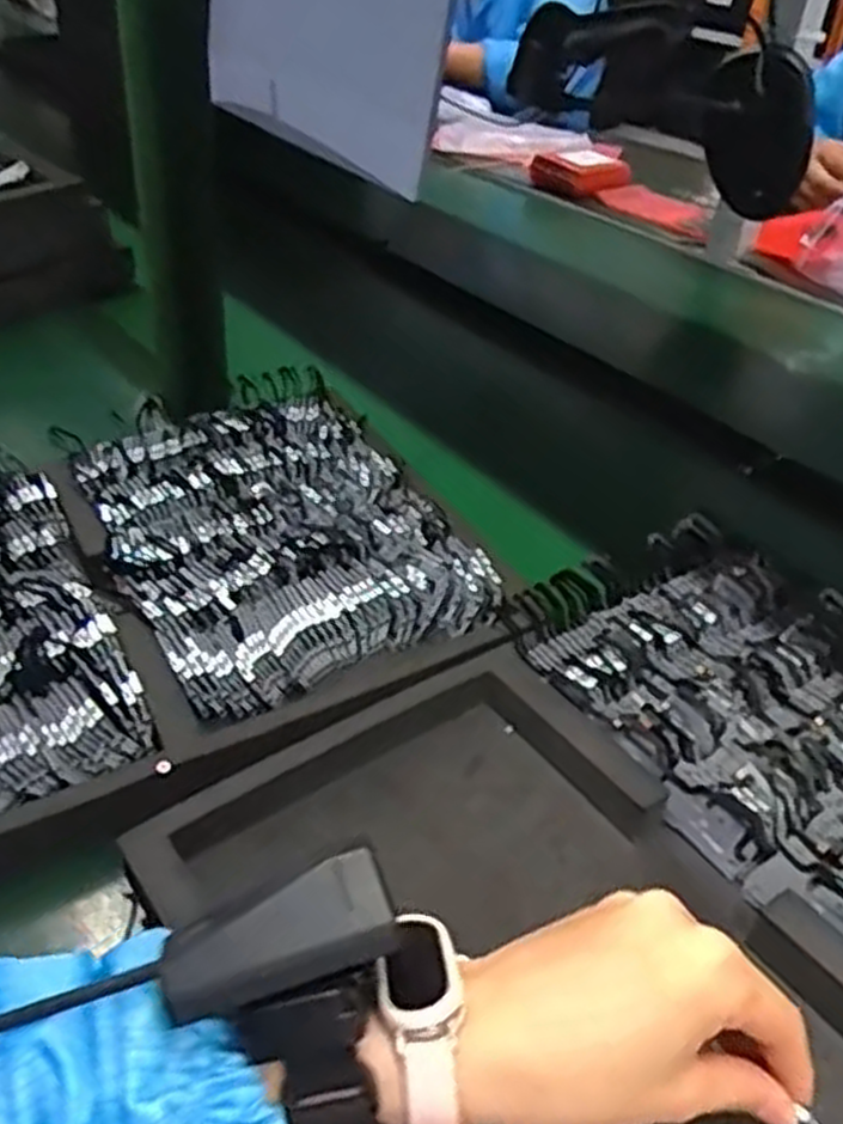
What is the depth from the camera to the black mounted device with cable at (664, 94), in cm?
98.0
